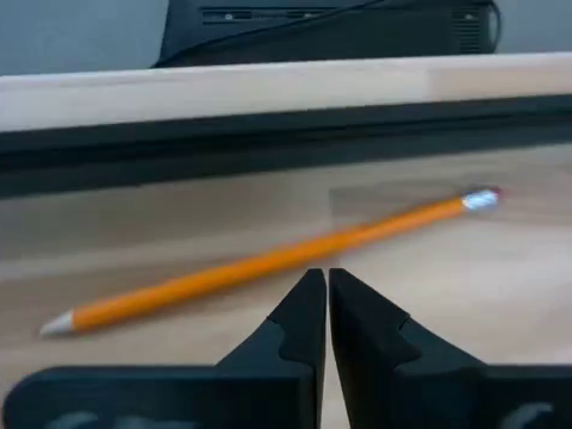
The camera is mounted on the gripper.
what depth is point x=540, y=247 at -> 18.1 cm
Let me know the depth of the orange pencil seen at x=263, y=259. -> 15.8 cm
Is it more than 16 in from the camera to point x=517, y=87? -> No
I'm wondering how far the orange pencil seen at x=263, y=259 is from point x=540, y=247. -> 13.3 cm
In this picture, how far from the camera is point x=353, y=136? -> 15.1 cm
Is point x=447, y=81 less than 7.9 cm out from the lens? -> No
